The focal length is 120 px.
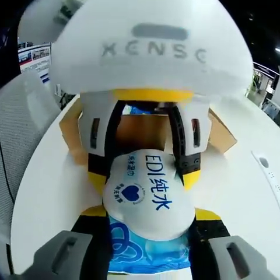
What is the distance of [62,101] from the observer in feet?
5.81

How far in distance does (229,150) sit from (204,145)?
0.20 meters

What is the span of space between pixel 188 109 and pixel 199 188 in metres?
0.14

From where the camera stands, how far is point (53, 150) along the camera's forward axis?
22.3cm

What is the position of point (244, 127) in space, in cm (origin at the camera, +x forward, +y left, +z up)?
(32.5, -37.5, 5.6)

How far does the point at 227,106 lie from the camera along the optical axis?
454 millimetres

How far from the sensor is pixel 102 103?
0.09 metres

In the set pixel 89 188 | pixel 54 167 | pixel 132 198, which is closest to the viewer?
pixel 132 198

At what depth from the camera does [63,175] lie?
0.594 ft

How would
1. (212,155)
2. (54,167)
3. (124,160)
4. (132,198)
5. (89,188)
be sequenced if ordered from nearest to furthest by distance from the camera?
(132,198), (124,160), (89,188), (54,167), (212,155)

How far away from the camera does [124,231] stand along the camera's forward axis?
6.8 cm

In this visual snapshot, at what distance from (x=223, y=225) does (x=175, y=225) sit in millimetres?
36

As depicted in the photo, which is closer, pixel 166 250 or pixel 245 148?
pixel 166 250

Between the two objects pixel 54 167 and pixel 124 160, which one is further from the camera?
pixel 54 167

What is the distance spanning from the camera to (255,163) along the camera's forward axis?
201 mm

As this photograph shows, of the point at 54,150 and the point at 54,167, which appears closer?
the point at 54,167

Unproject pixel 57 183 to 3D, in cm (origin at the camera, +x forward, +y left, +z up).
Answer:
(16.7, 14.4, -7.1)

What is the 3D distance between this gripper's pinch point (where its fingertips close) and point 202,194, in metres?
0.09

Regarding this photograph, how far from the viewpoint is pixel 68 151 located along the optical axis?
22.3 centimetres

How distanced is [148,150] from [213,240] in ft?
0.37

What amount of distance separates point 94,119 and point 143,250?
105 mm

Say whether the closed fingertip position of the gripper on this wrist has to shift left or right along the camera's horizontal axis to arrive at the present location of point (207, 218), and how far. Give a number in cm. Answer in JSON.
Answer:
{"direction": "right", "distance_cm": 2.8}

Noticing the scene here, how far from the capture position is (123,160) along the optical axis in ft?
0.42

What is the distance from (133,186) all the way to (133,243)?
0.154 ft

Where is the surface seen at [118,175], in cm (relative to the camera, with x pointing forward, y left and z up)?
(11.0, 2.1, -3.2)

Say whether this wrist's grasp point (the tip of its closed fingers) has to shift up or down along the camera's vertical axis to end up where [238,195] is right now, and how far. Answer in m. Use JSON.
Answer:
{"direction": "down", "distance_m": 0.030}

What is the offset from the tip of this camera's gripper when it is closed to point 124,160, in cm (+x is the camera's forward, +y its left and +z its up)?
(0.7, 3.8, 4.5)
